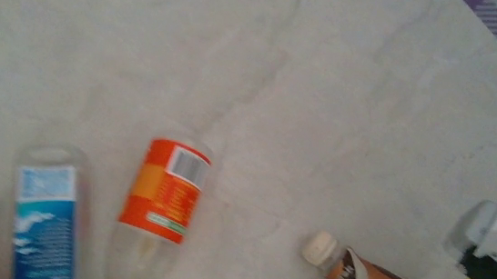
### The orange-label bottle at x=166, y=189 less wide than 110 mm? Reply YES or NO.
YES

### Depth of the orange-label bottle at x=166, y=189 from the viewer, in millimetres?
roughly 281 mm

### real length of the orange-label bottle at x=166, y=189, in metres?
roughly 0.075 m

